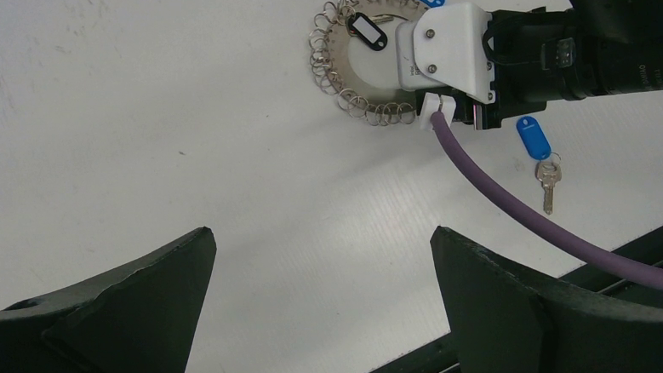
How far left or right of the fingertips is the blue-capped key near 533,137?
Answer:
Right 20.9cm.
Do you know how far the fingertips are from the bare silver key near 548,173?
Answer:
31.9cm.
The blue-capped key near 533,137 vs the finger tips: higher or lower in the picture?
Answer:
Higher.
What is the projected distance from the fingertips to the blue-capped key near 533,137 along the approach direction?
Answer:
20.1cm.
